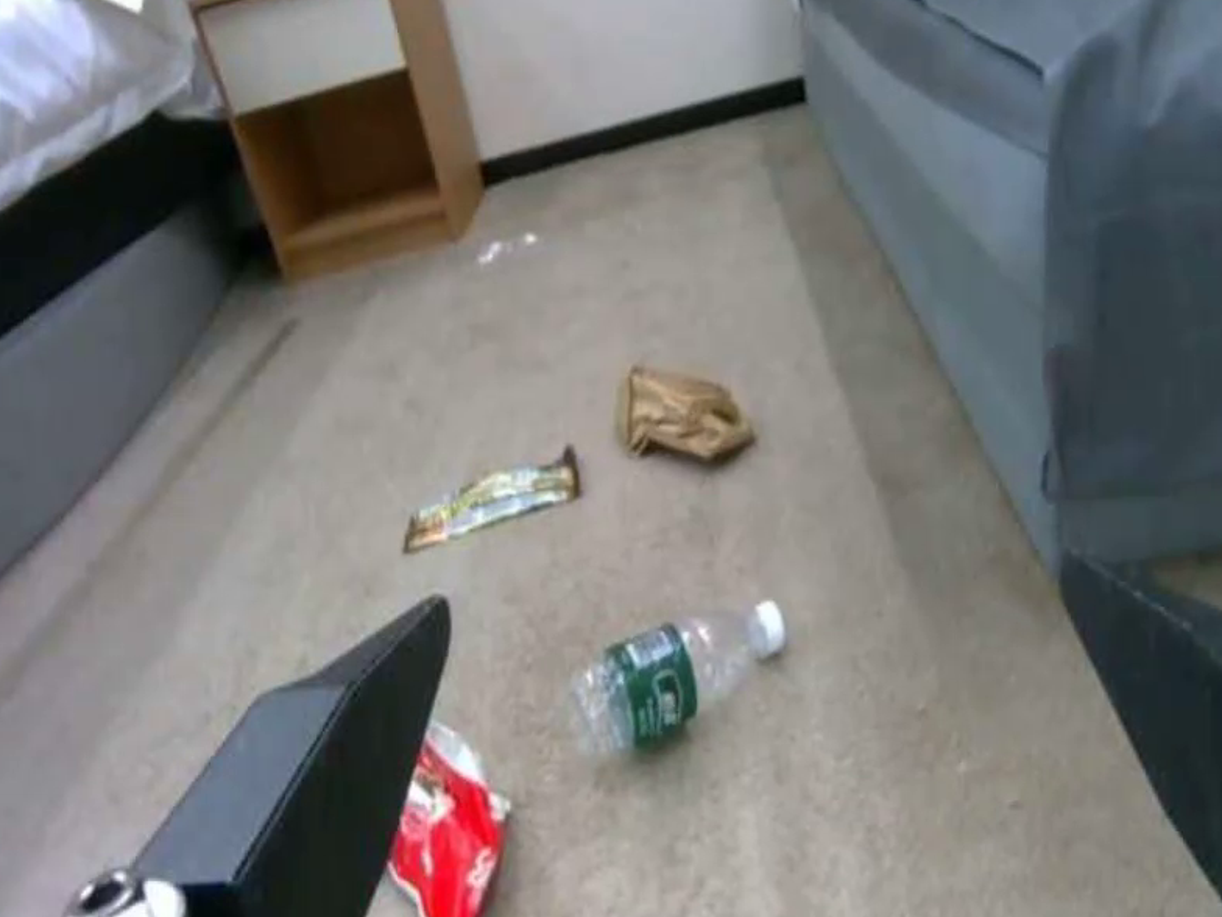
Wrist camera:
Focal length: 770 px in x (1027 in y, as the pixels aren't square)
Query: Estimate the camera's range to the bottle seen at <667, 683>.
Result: About 22.3 inches.
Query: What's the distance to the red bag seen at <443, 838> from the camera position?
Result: 20.6 inches, roughly.
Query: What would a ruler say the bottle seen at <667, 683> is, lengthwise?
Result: Roughly 7.0 inches.
